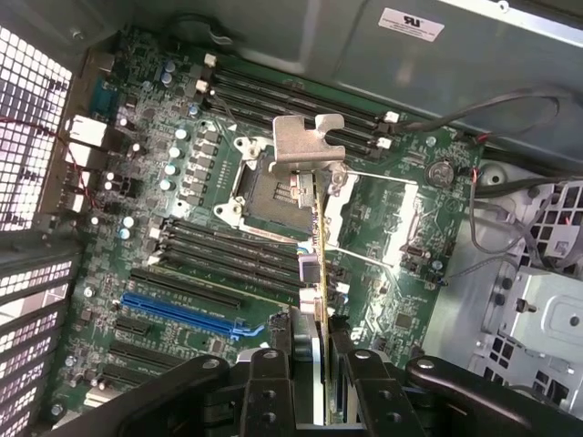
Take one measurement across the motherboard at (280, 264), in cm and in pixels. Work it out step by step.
Physical span ≈ 29.0 cm
Endpoints: (82, 214), (433, 303)
Apparent span = sqrt((433 - 82)^2 + (303 - 214)^2) = 362 px
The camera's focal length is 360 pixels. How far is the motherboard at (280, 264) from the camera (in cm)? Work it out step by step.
Distance from the camera = focal length * physical span / apparent span = 360 * 29.0 / 362 = 28.8 cm
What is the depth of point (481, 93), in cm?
22.1
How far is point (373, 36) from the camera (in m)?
0.199
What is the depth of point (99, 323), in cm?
28.6
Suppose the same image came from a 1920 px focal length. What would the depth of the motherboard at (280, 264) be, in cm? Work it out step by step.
Distance from the camera = focal length * physical span / apparent span = 1920 * 29.0 / 362 = 153.8 cm
